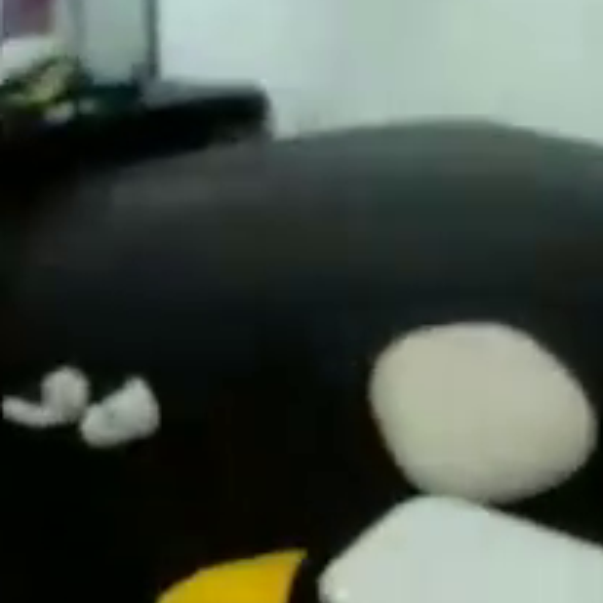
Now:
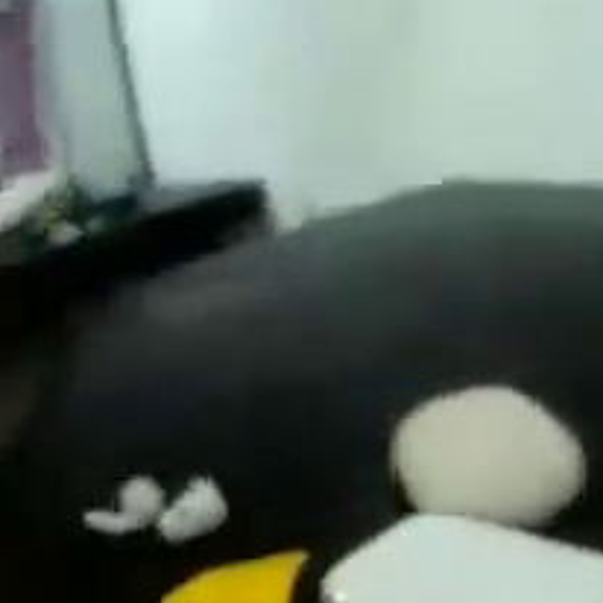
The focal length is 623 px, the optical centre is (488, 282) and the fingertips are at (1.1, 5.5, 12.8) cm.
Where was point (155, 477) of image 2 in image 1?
[82, 369]
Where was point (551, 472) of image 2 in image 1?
[554, 436]
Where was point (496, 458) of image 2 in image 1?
[492, 414]
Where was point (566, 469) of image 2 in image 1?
[571, 433]
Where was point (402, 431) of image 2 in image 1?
[383, 365]
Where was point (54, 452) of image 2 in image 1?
out of view
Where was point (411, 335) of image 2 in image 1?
[404, 274]
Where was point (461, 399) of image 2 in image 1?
[452, 337]
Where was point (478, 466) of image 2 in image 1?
[471, 422]
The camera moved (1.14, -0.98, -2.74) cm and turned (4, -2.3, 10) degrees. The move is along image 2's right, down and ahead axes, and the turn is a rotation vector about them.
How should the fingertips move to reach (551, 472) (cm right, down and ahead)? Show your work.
Match in image 1: (554, 436)
Lens distortion: small
Without the rotation = (554, 436) rotated by (-4, 2.3, -10) degrees = (611, 467)
Disparity in x = 611 - 551 = 60 px
Pixels from centre = 611 - 488 = 123 px
Depth = (focal length * move right - pixels from centre * move ahead) / disparity = (623 * 1.14 - 123 * (-2.74)) / 60 = (710.22 - (-337.02)) / 60 = 1047.24 / 60 = 17.5 cm
Right of the camera: about 1.9 cm
Down from the camera: about 5.6 cm
From the fingertips = (right, down, depth) - fingertips = (1.9, 5.6, 17.5) - (1.1, 5.5, 12.8) = (0.8, 0.1, 4.7) cm
Would closing now pinch that exact spot? no
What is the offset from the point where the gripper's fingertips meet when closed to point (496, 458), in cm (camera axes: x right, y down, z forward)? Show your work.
Match in image 1: (492, 414)
Lens distortion: small
Without the rotation = (492, 414) rotated by (-4, 2.3, -10) degrees = (544, 455)
Disparity in x = 544 - 496 = 48 px
Pixels from centre = 544 - 488 = 56 px
Depth = (focal length * move right - pixels from centre * move ahead) / disparity = (623 * 1.14 - 56 * (-2.74)) / 48 = (710.22 - (-153.44)) / 48 = 863.66 / 48 = 18.0 cm
Right of the camera = (x - centre x) * depth / focal length = (496 - 488) * 18.0 / 623 = 0.2 cm
Down from the camera = (y - centre y) * depth / focal length = (458 - 282) * 18.0 / 623 = 5.1 cm
From the fingertips = (right, down, depth) - fingertips = (0.2, 5.1, 18.0) - (1.1, 5.5, 12.8) = (-0.9, -0.4, 5.2) cm
Would closing now pinch that exact spot? no
